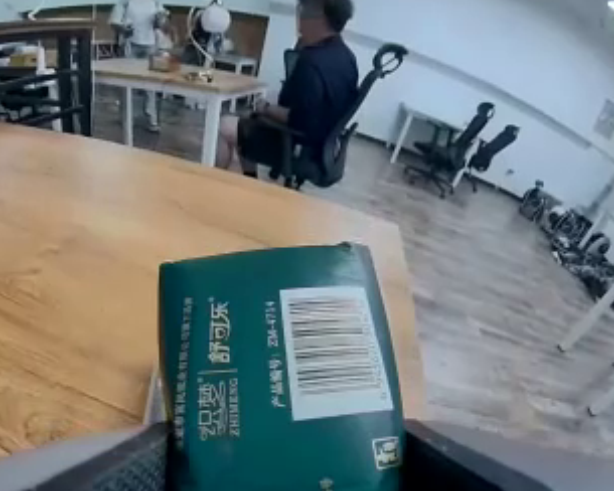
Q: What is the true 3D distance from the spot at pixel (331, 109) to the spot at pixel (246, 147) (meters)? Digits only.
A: 0.50
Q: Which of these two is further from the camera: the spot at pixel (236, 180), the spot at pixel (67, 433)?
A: spot at pixel (236, 180)
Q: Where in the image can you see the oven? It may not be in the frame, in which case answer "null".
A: null
